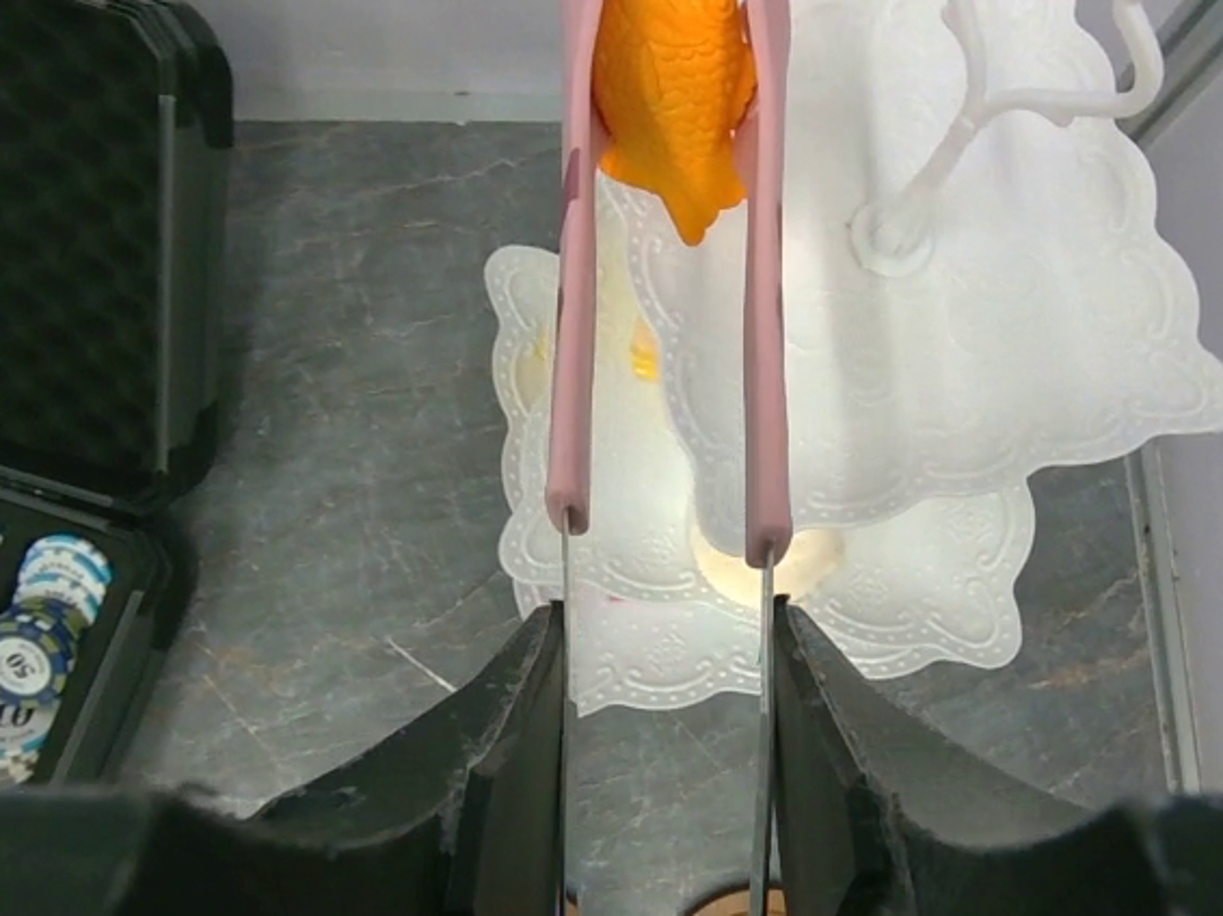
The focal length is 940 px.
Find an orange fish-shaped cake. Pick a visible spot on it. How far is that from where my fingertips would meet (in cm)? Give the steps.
Where the fingertips would meet: pixel (672, 625), depth ≈ 15.0 cm
Orange fish-shaped cake: pixel (670, 61), depth ≈ 15.8 cm
Forward = object depth - fingertip depth = 15.8 - 15.0 = 0.8 cm
Right of the fingertips ≈ 0.0 cm
Down from the fingertips ≈ -9.5 cm
Distance = sqrt(forward^2 + right^2 + down^2) = sqrt(0.8^2 + 0.0^2 + (-9.5)^2) = 9.5 cm
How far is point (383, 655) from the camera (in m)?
0.465
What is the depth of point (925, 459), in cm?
23.2
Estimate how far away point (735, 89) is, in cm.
16.4
